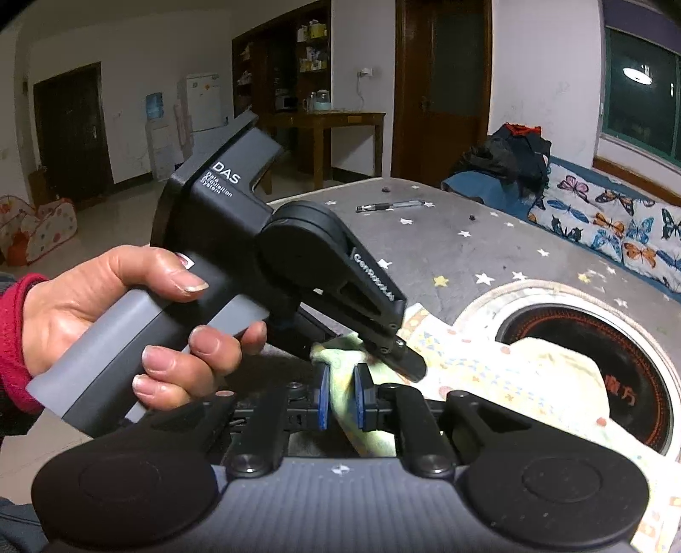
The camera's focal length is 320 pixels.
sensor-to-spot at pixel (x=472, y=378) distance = 0.7 feet
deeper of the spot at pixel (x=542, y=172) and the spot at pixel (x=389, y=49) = the spot at pixel (x=389, y=49)
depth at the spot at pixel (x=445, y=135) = 6.9 feet
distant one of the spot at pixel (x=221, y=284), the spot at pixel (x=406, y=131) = the spot at pixel (x=406, y=131)
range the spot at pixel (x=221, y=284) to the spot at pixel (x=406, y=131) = 8.6 feet
